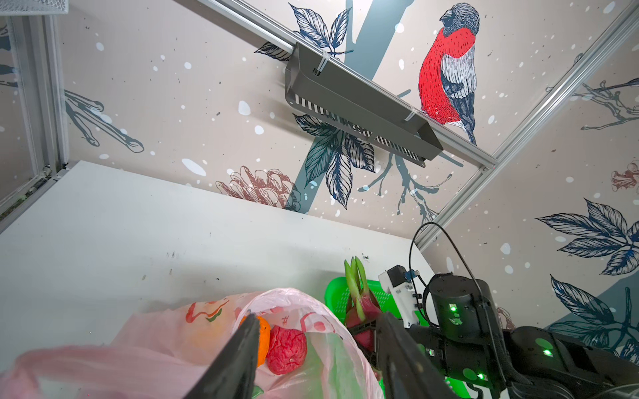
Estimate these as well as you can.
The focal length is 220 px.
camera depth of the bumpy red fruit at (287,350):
360 mm.
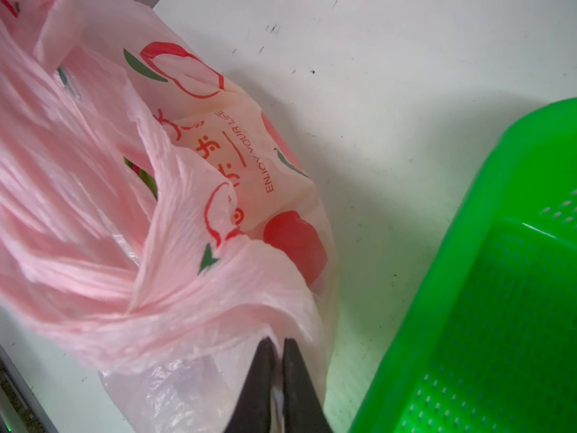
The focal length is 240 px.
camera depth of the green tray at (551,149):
153 mm.
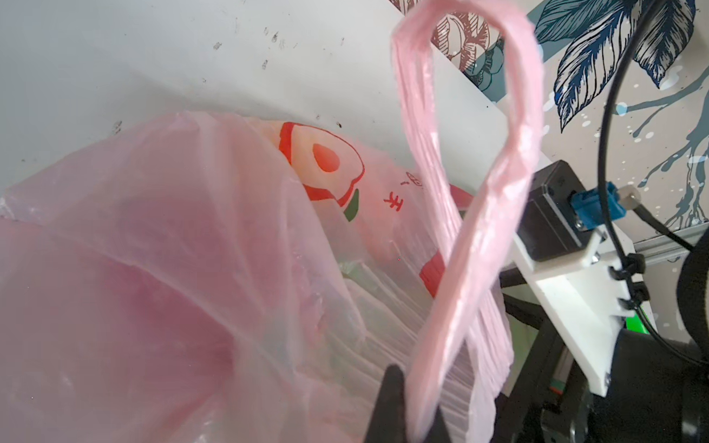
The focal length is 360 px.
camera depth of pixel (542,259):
158 mm.
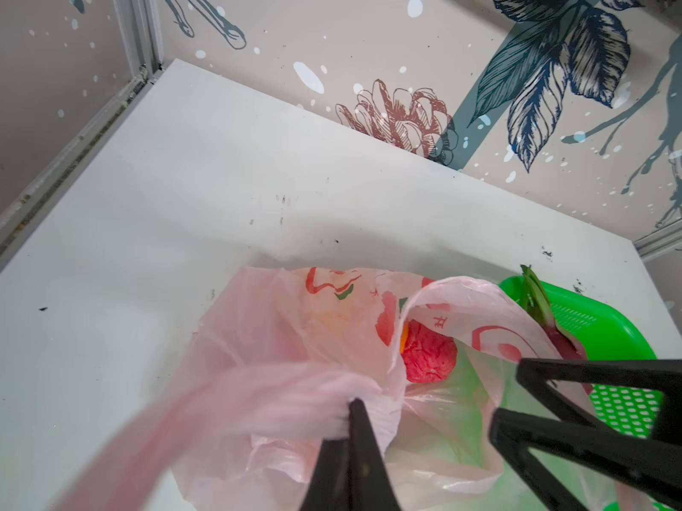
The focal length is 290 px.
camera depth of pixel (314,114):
548 mm.
